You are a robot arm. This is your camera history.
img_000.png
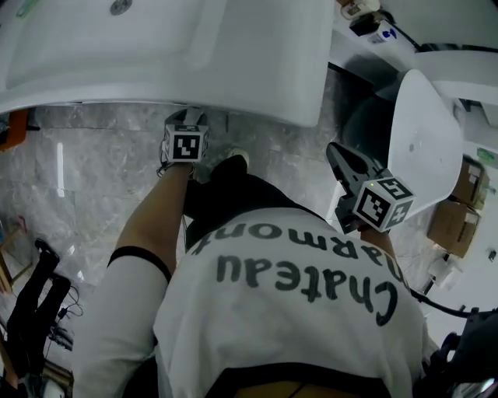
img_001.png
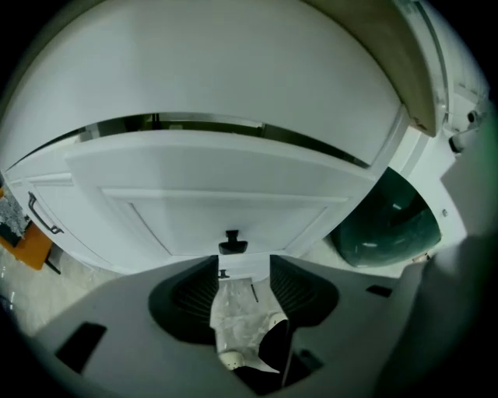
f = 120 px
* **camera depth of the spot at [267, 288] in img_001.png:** 52.2 centimeters
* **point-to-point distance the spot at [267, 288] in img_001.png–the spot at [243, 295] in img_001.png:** 12.7 centimeters
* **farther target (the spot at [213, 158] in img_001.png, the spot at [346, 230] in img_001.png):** the spot at [346, 230] in img_001.png
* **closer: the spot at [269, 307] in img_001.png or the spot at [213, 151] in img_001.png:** the spot at [213, 151] in img_001.png
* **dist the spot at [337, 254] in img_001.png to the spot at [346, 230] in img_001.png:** 21.9 centimeters
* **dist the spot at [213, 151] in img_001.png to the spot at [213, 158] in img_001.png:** 0.5 centimeters
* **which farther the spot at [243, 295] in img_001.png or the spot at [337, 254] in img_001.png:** the spot at [337, 254] in img_001.png
